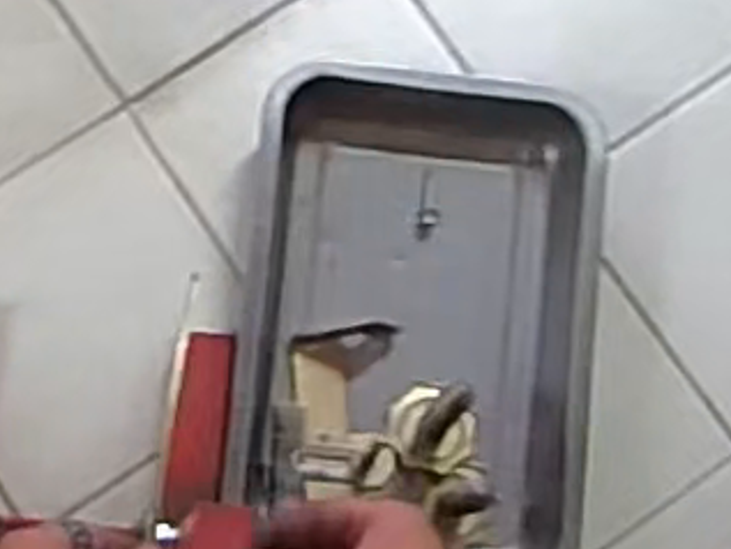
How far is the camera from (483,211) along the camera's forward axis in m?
0.991

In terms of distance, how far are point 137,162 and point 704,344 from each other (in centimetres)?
39.0

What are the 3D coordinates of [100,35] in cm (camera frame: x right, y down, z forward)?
(-17.7, -16.0, 97.3)

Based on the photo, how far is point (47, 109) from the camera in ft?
3.148

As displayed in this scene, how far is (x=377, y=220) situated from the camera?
0.975 m

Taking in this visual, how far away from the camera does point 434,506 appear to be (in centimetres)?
94.7

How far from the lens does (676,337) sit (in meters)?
1.000

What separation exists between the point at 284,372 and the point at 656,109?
304 mm

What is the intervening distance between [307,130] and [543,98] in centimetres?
15.1

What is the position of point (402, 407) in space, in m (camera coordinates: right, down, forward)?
(0.023, 0.084, 0.951)

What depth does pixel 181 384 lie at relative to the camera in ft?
2.887

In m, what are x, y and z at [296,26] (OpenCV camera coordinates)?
(-0.047, -0.168, 0.999)

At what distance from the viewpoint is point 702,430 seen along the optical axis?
0.993 meters

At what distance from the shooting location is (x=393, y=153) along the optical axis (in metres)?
0.980

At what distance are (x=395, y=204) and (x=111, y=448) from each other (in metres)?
0.244

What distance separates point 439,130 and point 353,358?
6.33 inches

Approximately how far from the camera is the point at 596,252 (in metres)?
0.965
